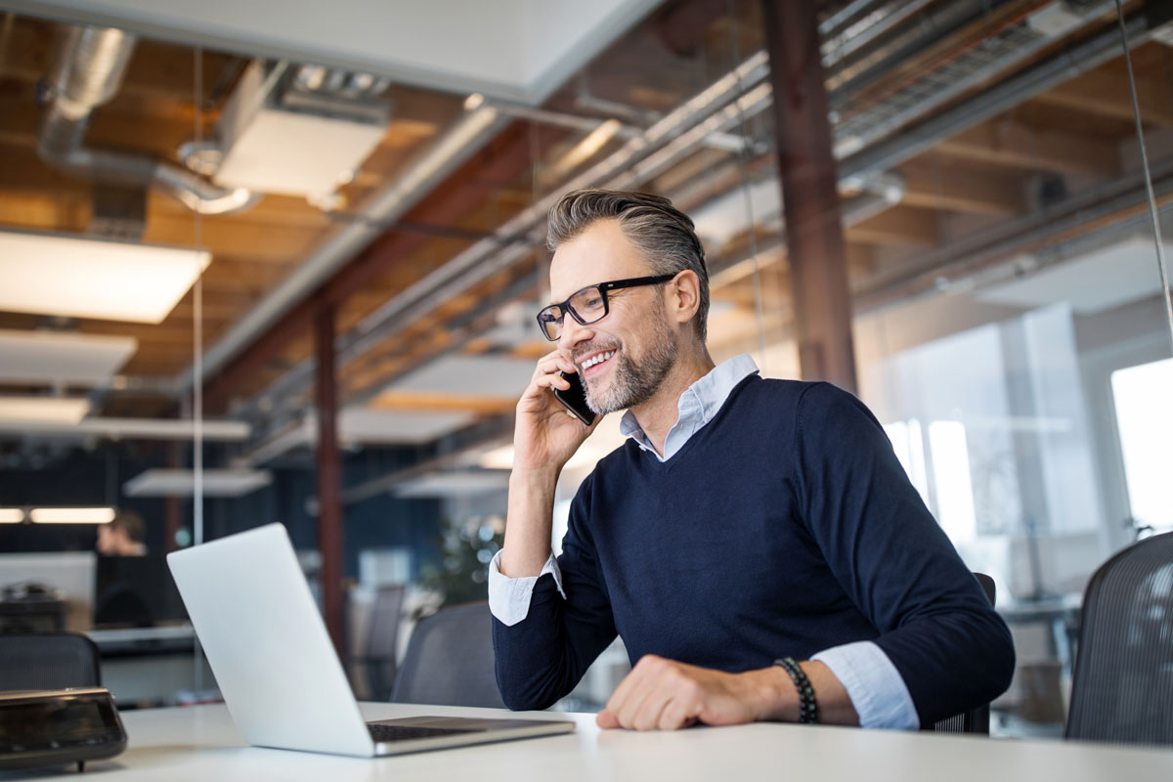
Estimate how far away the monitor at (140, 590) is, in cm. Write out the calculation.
Edge pixels: (94, 614), (187, 614)
Real size ≈ 36.8 cm
Size in pixels = 187 - 94 = 93 px
Focal length ≈ 1060 px
Depth = focal length · real size / size in pixels = 1060 · 36.8 / 93 = 419.4 cm
